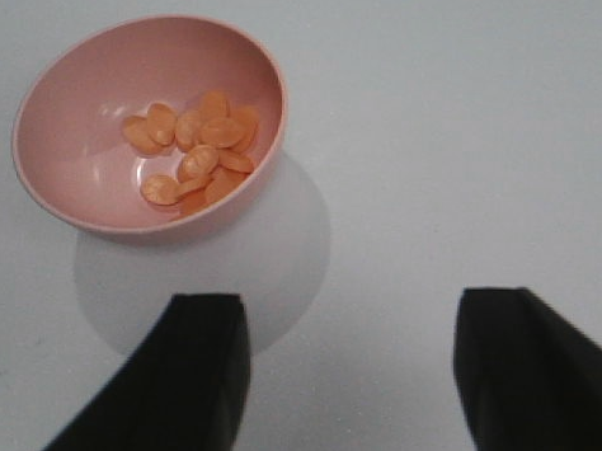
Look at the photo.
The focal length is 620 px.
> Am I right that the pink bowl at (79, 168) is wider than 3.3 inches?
Yep.
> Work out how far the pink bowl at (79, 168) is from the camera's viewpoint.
The pink bowl at (79, 168) sits about 0.351 meters away.
